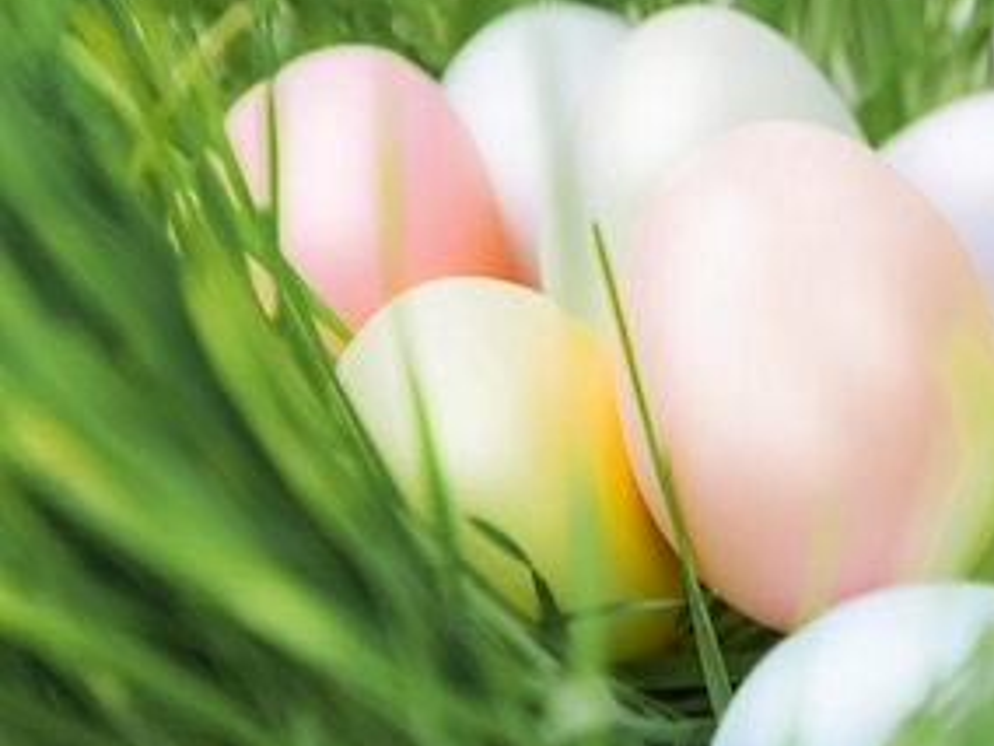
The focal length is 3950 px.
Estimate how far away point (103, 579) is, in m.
0.378
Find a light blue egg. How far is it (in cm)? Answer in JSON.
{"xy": [848, 712], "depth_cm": 41.2}
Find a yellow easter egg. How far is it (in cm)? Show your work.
Location: (519, 453)
Edges: (404, 292), (659, 646)
Size in the image = sqrt((659 - 404)**2 + (646 - 292)**2) = 436 px
True size ~ 5.0 cm
Depth = focal length * true size / size in the image = 3950 * 5.0 / 436 = 45.3 cm
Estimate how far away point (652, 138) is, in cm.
51.0
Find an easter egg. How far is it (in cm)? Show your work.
Location: (813, 373)
Edges: (747, 127), (869, 586)
Size in the image = sqrt((869 - 747)**2 + (586 - 127)**2) = 475 px
True size ~ 5.4 cm
Depth = focal length * true size / size in the image = 3950 * 5.4 / 475 = 44.9 cm
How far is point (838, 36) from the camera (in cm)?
60.6
